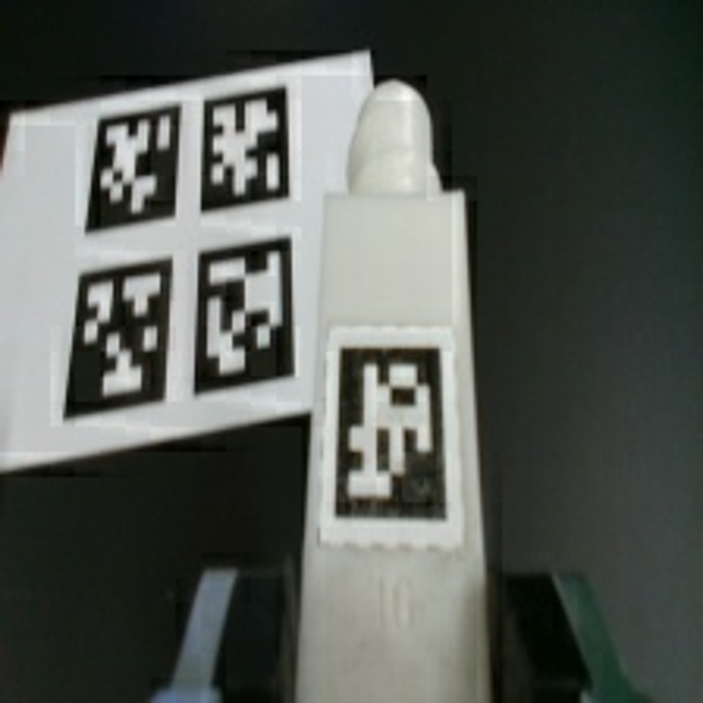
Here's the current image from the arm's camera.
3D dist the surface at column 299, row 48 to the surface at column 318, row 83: 2.0 centimeters
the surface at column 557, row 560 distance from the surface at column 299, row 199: 16.0 centimeters
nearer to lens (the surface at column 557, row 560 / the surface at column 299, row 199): the surface at column 557, row 560
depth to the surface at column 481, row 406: 22.9 centimeters
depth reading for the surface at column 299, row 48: 29.9 centimeters
